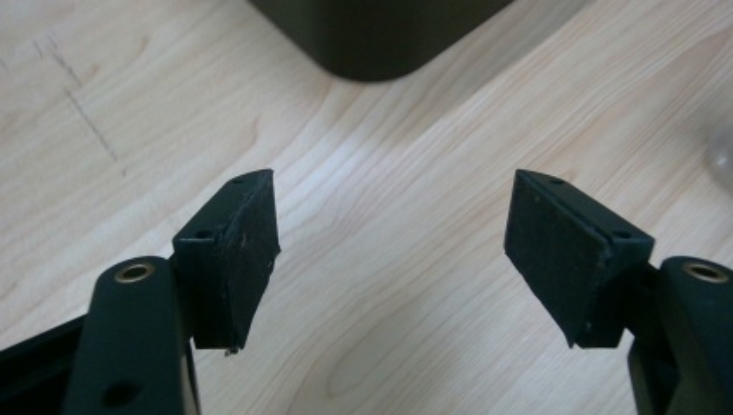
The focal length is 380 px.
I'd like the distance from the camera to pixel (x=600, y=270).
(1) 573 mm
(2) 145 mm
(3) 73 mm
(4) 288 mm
3
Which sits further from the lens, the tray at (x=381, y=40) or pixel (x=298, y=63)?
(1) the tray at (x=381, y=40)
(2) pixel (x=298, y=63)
2
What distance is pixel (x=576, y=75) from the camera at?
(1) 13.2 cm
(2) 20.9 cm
2
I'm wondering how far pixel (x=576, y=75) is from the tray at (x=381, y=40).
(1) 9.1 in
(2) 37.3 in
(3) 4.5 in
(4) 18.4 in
3
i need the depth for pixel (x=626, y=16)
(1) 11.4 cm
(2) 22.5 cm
2
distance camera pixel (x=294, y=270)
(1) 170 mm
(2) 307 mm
1
